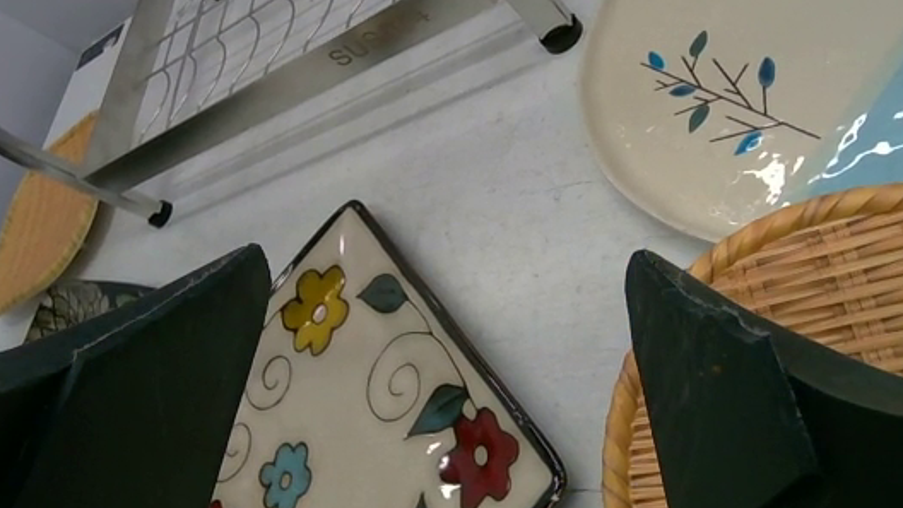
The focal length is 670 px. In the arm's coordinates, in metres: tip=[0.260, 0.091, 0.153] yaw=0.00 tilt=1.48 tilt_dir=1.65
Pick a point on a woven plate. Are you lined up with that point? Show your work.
Woven plate: at (897, 274)
Where the gripper would land if it went straight down: (674, 397)
Offset right in the picture ≈ 0.079 m
Offset up in the picture ≈ 0.023 m
Picture right, in the arm's axes = (cos(yaw), sin(yaw)) = (cos(0.00), sin(0.00)) = (1.000, 0.000)
Picture up, in the arm's axes = (-sin(yaw), cos(yaw)) = (0.000, 1.000)
Move = offset right × picture right + offset up × picture up = 0.079 × (1.000, 0.000) + 0.023 × (0.000, 1.000) = (0.079, 0.023) m
New position = tip + move = (0.260, 0.091) + (0.079, 0.023) = (0.339, 0.114) m
Distance to move = √(0.079² + 0.023²) = 0.082 m
Lined up (within 0.02 m)? 0.082 ≥ 0.02, so no
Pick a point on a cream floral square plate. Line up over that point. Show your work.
Cream floral square plate: at (383, 471)
Where the gripper would land if it went straight down: (674, 397)
Offset right in the picture ≈ -0.139 m
Offset up in the picture ≈ -0.012 m
Picture right, in the arm's axes = (cos(yaw), sin(yaw)) = (cos(0.00), sin(0.00)) = (1.000, 0.000)
Picture up, in the arm's axes = (-sin(yaw), cos(yaw)) = (0.000, 1.000)
Move = offset right × picture right + offset up × picture up = -0.139 × (1.000, 0.000) + (-0.012) × (0.000, 1.000) = (-0.139, -0.012) m
New position = tip + move = (0.260, 0.091) + (-0.139, -0.012) = (0.121, 0.079) m
Distance to move = √((-0.139)² + (-0.012)²) = 0.140 m
Already lined up (within 0.02 m)? 0.140 ≥ 0.02, so no
